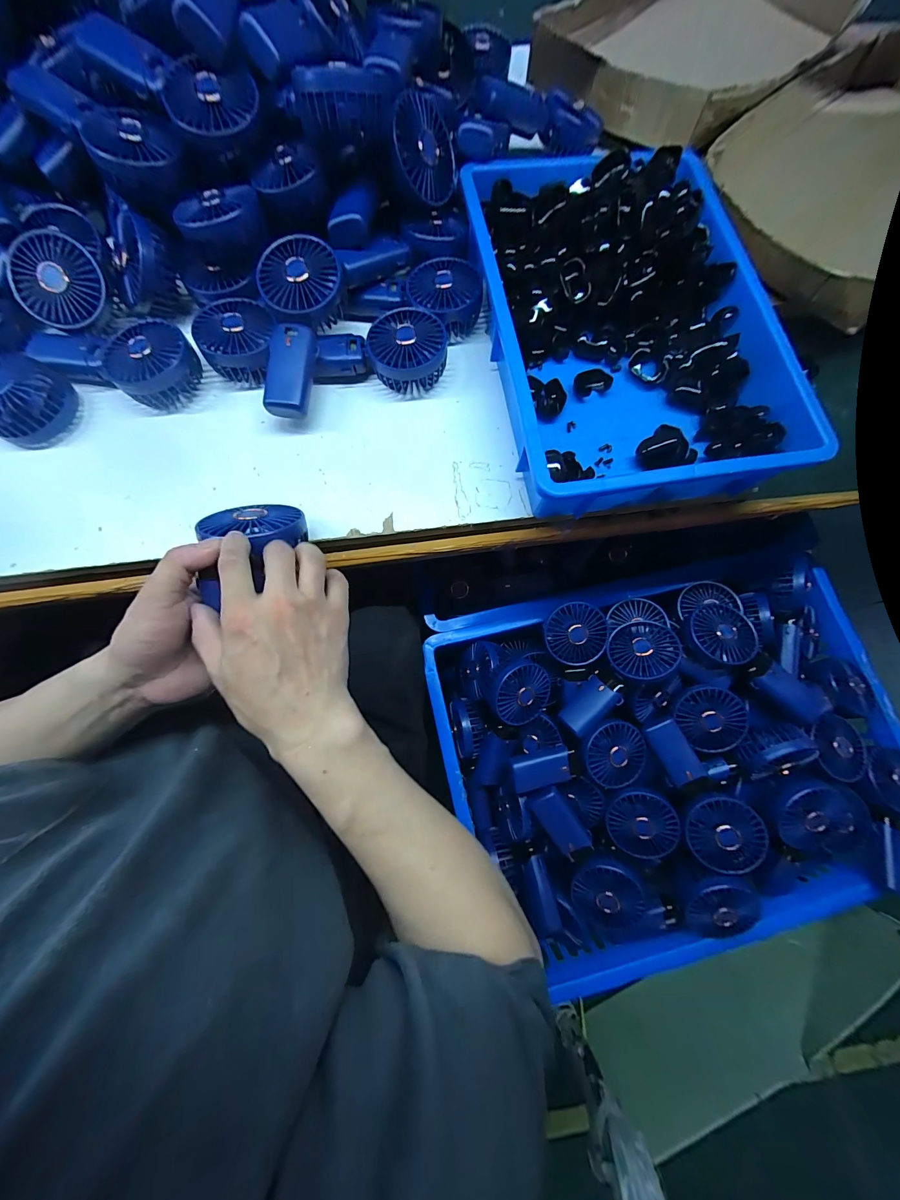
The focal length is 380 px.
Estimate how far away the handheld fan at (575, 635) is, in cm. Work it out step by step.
Endpoints: (576, 601), (576, 668)
Actual size ≈ 9.0 cm
Size in pixels = 668 − 601 = 67 px
Depth = focal length × actual size ÷ size in pixels = 380 × 9.0 ÷ 67 = 51.0 cm
